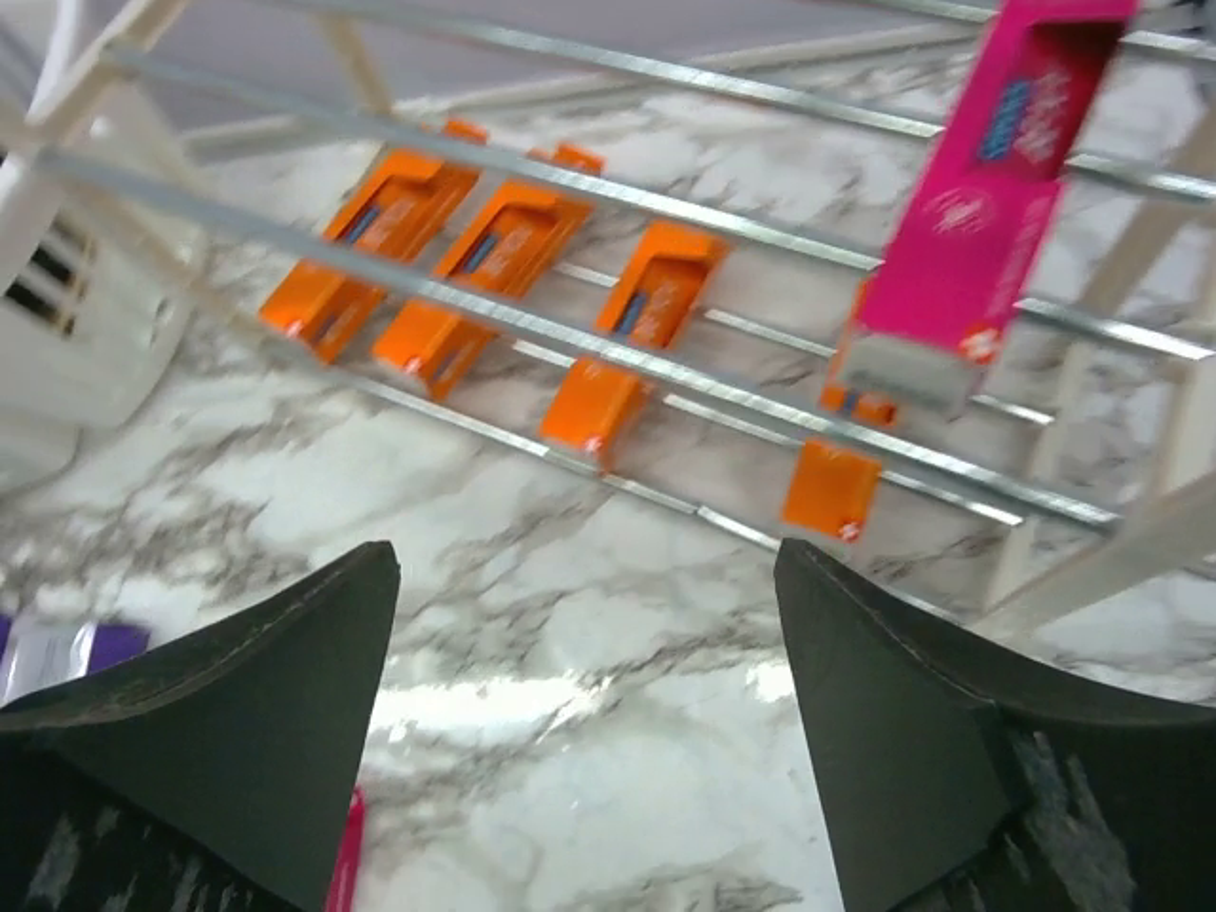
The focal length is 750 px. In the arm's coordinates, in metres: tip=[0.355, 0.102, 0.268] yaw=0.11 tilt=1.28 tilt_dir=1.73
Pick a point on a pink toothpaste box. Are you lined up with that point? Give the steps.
Pink toothpaste box: at (926, 333)
Where the gripper would land if lowered straight down: (683, 694)
Error right in the picture ~ 0.080 m
Error up in the picture ~ 0.060 m
Picture right, in the arm's axes = (cos(yaw), sin(yaw)) = (cos(0.11), sin(0.11)) = (0.994, 0.110)
Picture up, in the arm's axes = (-sin(yaw), cos(yaw)) = (-0.110, 0.994)
Move = error right * picture right + error up * picture up = 0.080 * (0.994, 0.110) + 0.060 * (-0.110, 0.994) = (0.073, 0.068) m
Target = tip + move = (0.355, 0.102) + (0.073, 0.068) = (0.428, 0.170) m
Length of the move = sqrt(0.073**2 + 0.068**2) = 0.100 m
Lined up (within 0.02 m)? 0.100 >= 0.02, so no
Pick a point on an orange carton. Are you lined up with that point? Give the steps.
Orange carton: at (407, 198)
Where the gripper would land if lowered straight down: (683, 694)
Error right in the picture ~ -0.151 m
Error up in the picture ~ 0.288 m
Picture right, in the arm's axes = (cos(yaw), sin(yaw)) = (cos(0.11), sin(0.11)) = (0.994, 0.110)
Picture up, in the arm's axes = (-sin(yaw), cos(yaw)) = (-0.110, 0.994)
Move = error right * picture right + error up * picture up = -0.151 * (0.994, 0.110) + 0.288 * (-0.110, 0.994) = (-0.182, 0.270) m
Target = tip + move = (0.355, 0.102) + (-0.182, 0.270) = (0.173, 0.372) m
Length of the move = sqrt((-0.182)**2 + 0.270**2) = 0.326 m
Lined up (within 0.02 m)? 0.326 >= 0.02, so no
